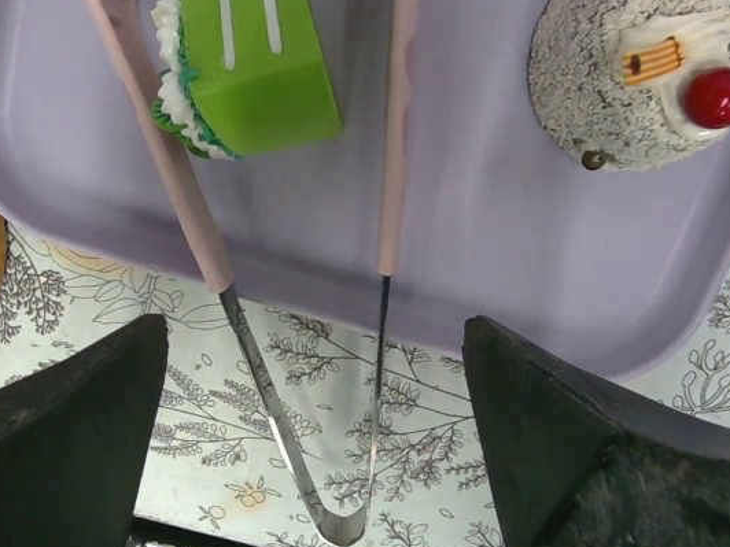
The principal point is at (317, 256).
Input: What is the position of the green cake in centimeters, measured from the camera along the axes x forward, y right, z up?
Output: 13.1, -1.6, 3.3
